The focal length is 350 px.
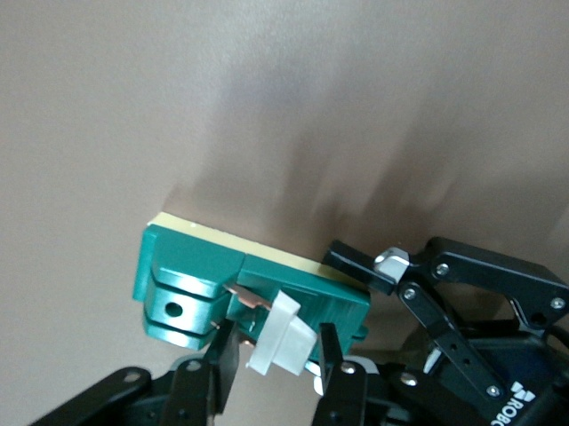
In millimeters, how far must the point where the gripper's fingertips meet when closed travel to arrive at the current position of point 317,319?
28

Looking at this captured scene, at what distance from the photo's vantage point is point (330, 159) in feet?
0.562

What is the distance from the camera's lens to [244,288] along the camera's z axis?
162 millimetres

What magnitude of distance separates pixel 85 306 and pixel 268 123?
15.9 centimetres

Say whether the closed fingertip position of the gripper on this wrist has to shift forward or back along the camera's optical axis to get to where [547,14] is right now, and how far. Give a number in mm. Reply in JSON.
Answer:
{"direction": "back", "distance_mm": 18}

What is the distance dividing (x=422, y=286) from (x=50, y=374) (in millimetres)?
246

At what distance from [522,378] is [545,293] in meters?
0.043

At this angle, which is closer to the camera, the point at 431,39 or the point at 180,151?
the point at 431,39

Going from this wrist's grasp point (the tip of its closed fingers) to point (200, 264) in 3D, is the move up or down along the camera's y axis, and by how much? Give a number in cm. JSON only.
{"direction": "up", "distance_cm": 3.7}

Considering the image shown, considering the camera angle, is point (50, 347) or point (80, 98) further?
point (50, 347)

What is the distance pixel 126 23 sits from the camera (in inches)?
6.13

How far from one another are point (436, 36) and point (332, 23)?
0.046 meters

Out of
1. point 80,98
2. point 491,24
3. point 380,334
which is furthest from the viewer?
point 380,334

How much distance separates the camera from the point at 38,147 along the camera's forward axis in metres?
0.178

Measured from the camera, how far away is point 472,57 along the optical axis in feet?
0.500

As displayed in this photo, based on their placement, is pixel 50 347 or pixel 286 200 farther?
pixel 50 347

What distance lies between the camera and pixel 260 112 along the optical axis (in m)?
0.165

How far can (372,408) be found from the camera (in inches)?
4.07

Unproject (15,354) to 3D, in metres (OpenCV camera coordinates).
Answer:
(-0.180, 0.093, 0.226)

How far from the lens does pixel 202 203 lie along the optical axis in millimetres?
183

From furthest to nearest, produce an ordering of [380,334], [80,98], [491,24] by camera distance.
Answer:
1. [380,334]
2. [80,98]
3. [491,24]

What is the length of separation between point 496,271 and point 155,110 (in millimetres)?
172

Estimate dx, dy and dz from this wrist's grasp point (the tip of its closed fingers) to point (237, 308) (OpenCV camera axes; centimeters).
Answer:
(-1.3, -1.5, 0.1)

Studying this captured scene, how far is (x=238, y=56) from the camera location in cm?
15.8

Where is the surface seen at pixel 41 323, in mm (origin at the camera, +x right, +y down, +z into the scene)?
(-156, 69, 216)

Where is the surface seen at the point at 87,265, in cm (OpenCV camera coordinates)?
(-11.7, 3.0, 20.0)

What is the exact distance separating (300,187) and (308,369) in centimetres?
9.3
